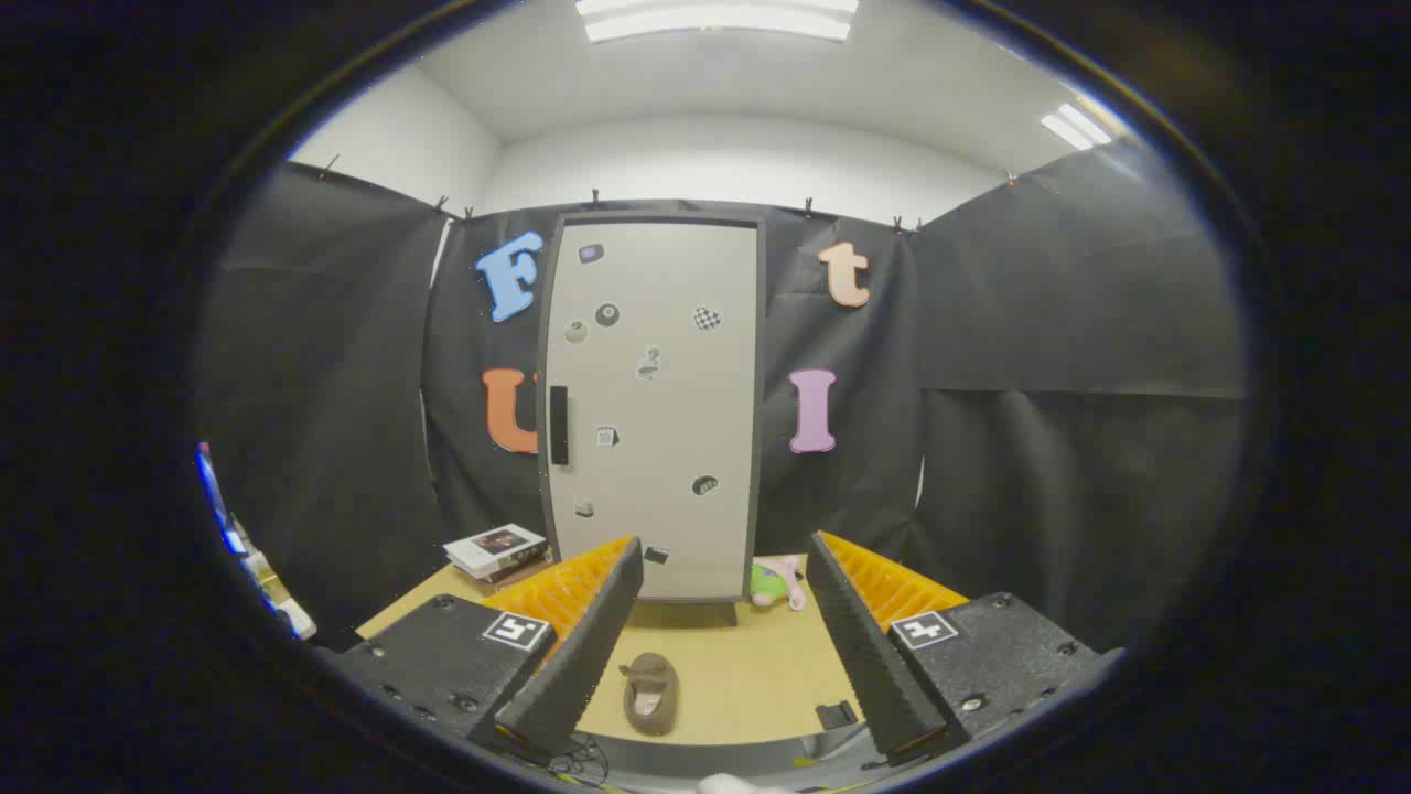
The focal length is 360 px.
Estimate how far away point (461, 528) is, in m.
0.976
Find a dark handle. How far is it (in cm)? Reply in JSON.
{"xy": [559, 424], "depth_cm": 57.3}
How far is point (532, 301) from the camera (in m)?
1.058
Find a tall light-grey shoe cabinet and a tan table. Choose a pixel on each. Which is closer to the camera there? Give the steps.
Tall light-grey shoe cabinet: at (654, 408), depth ≈ 58.8 cm
Tan table: at (762, 662), depth ≈ 51.2 cm
Comparison: 51.2 < 58.8
Closer: tan table
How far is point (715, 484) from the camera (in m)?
0.600
